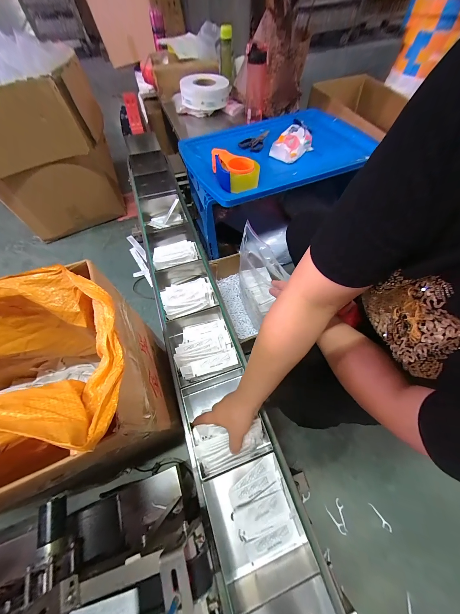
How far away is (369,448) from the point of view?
2.243 ft

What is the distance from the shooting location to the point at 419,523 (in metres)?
0.616

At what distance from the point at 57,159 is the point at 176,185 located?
55.9cm

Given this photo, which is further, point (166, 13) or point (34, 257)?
point (166, 13)

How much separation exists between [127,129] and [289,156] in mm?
1471

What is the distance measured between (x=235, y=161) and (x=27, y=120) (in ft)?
2.861

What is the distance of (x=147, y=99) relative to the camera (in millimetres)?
1434

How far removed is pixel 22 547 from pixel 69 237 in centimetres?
126.5

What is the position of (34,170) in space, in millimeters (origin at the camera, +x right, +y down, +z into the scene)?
(-879, -615, 974)

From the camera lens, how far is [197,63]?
3.581ft

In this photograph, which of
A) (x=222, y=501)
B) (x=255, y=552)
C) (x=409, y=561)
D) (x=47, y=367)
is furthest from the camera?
(x=409, y=561)

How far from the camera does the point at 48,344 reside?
15.88 inches

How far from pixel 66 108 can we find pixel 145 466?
4.339ft

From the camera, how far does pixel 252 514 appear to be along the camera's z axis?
37.4cm

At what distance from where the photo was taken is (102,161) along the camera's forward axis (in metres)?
1.043

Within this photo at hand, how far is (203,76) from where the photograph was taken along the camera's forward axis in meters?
1.088

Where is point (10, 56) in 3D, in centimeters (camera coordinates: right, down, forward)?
(-95.4, -108.9, 94.0)

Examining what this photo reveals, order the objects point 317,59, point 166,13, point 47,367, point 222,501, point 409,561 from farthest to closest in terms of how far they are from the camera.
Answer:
1. point 166,13
2. point 317,59
3. point 409,561
4. point 47,367
5. point 222,501

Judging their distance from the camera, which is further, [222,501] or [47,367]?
[47,367]

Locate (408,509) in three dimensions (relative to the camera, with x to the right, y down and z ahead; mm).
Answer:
(520, 591, 630)

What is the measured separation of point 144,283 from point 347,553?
1.158 m

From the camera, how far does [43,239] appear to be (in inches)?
46.77

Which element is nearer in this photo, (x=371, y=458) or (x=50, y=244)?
(x=371, y=458)
